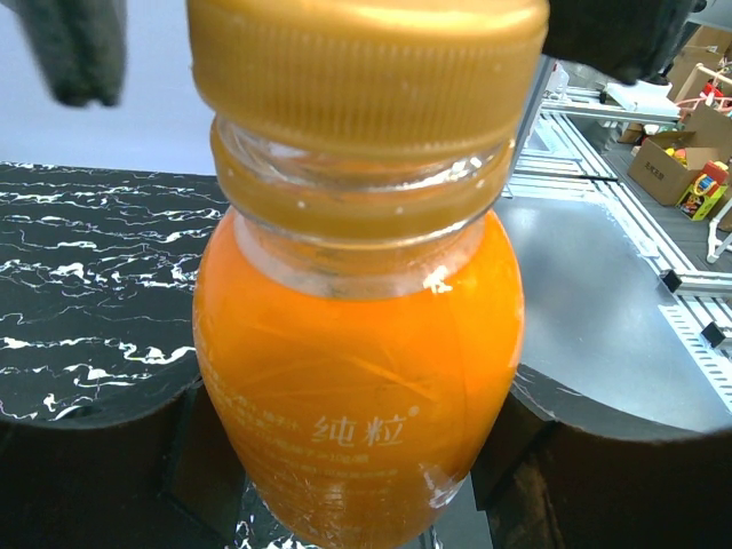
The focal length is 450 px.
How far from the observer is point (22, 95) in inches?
29.05

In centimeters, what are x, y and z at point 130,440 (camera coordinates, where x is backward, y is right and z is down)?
(-6.7, -3.6, 2.5)

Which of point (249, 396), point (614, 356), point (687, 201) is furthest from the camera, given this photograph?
point (687, 201)

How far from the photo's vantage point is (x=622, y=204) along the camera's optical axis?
0.890 metres

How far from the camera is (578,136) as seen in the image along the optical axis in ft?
3.593

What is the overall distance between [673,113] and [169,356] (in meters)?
1.375

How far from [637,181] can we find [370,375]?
3.151 meters

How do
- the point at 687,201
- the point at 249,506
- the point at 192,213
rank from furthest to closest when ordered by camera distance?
1. the point at 687,201
2. the point at 192,213
3. the point at 249,506

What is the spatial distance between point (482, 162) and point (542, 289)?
2.170 feet

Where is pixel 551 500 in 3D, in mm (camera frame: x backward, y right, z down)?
(-76, 32, 38)

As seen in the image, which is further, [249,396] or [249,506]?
[249,506]

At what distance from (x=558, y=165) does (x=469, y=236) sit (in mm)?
1018

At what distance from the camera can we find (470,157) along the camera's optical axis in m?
0.060

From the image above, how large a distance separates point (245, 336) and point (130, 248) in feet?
2.141

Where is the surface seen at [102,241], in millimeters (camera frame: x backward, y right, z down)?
(-644, -386, -54)

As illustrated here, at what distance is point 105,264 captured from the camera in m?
0.612

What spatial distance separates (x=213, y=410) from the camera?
9.6 centimetres

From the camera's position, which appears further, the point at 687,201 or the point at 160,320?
the point at 687,201

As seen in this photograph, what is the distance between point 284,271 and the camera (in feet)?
0.233

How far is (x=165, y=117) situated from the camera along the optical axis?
77.2 cm

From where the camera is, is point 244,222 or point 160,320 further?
point 160,320

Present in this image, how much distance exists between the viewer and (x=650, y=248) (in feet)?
2.580

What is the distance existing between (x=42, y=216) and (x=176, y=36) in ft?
1.136
